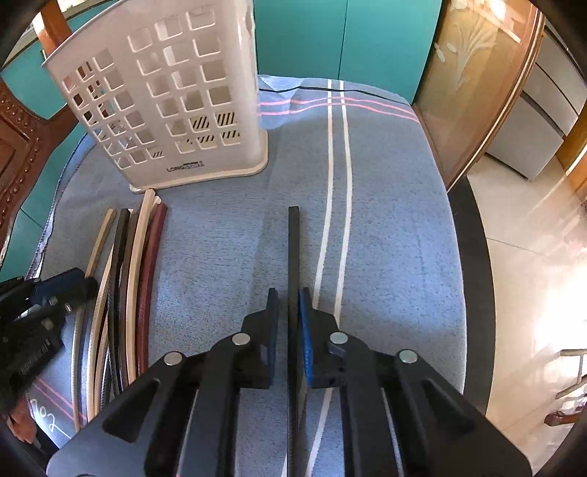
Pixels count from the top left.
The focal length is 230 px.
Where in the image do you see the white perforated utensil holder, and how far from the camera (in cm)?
(164, 95), 9.8 centimeters

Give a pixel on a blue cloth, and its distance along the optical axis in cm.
(385, 220), 14.0 centimeters

